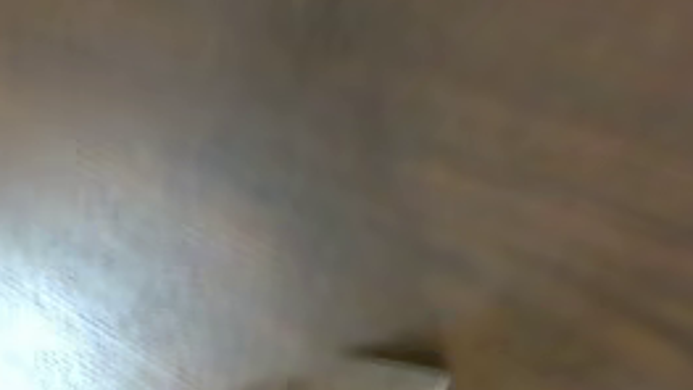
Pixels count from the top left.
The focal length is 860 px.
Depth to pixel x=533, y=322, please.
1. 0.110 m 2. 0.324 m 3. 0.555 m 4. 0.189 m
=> 4.
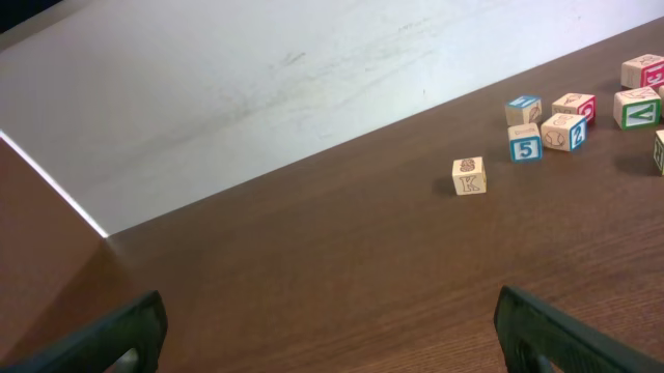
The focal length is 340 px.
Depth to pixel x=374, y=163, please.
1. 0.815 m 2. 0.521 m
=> 2.
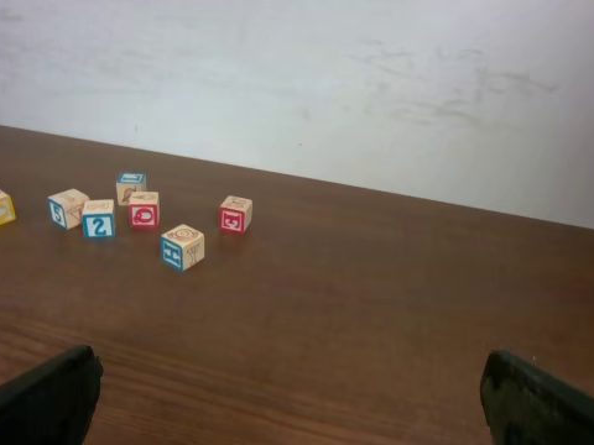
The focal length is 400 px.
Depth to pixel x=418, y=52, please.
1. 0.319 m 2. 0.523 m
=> 2.
